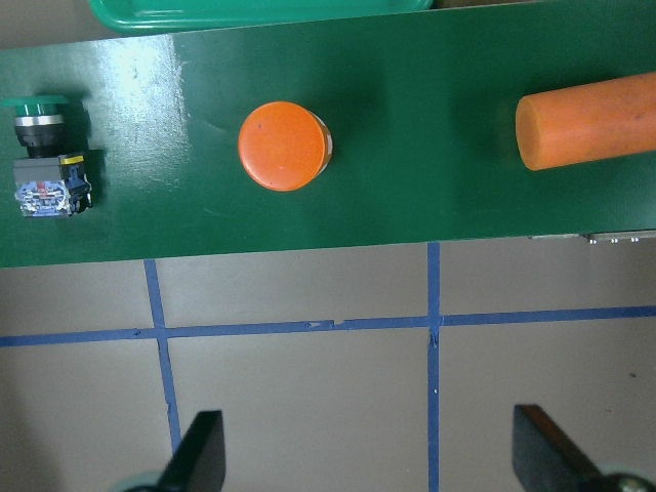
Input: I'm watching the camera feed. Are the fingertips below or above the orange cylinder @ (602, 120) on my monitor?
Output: below
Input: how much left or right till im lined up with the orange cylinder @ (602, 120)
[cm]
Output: 14.2 to the right
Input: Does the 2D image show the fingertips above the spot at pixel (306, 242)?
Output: no
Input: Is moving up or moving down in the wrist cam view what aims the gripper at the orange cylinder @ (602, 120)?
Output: up
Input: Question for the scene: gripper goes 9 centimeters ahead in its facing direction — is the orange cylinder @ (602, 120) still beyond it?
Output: yes
